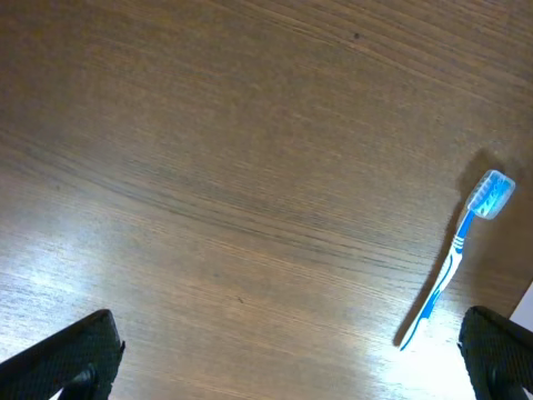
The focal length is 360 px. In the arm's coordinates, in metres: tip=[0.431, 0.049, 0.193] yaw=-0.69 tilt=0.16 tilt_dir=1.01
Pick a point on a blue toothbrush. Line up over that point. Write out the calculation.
Blue toothbrush: pixel (494, 189)
Spot straight below the gripper: (299, 167)
Error right in the picture: about 0.152 m
Error up in the picture: about -0.012 m
Picture right, in the arm's axes = (cos(yaw), sin(yaw)) = (cos(-0.69), sin(-0.69)) = (0.771, -0.637)
Picture up, in the arm's axes = (-sin(yaw), cos(yaw)) = (0.637, 0.771)
Move = error right * picture right + error up * picture up = 0.152 * (0.771, -0.637) + (-0.012) * (0.637, 0.771) = (0.110, -0.106) m
Goal = tip + move = (0.431, 0.049) + (0.110, -0.106) = (0.541, -0.057) m
Distance to move = sqrt(0.110^2 + (-0.106)^2) = 0.153 m
Lined up to begin with (within 0.02 m)? 0.153 >= 0.02, so no
